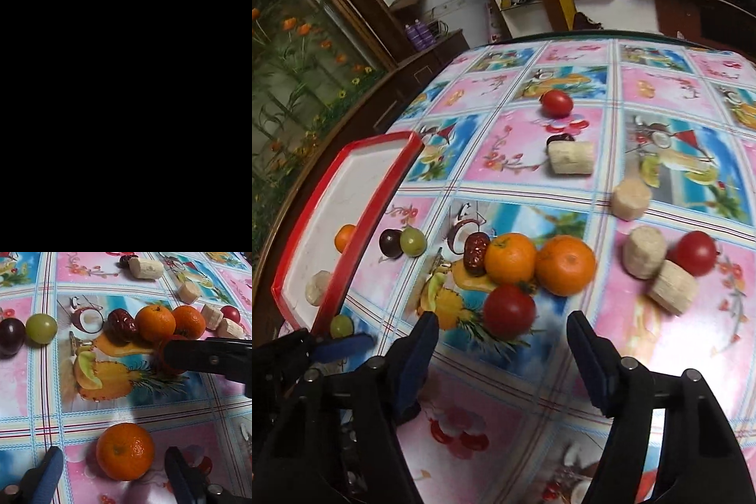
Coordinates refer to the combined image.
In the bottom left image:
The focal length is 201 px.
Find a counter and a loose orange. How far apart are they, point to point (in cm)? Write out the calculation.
Counter: pixel (3, 379), depth ~ 13.5 cm
Loose orange: pixel (125, 451), depth ~ 10.7 cm
Gap in the image plane ~ 10.0 cm
Depth gap = 13.5 - 10.7 = 2.8 cm
Distance = sqrt(gap in the image plane**2 + depth gap**2) = sqrt(10.0**2 + 2.8**2) = 10.4 cm
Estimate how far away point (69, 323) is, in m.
0.17
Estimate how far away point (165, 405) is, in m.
0.16
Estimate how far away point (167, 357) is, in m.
0.12
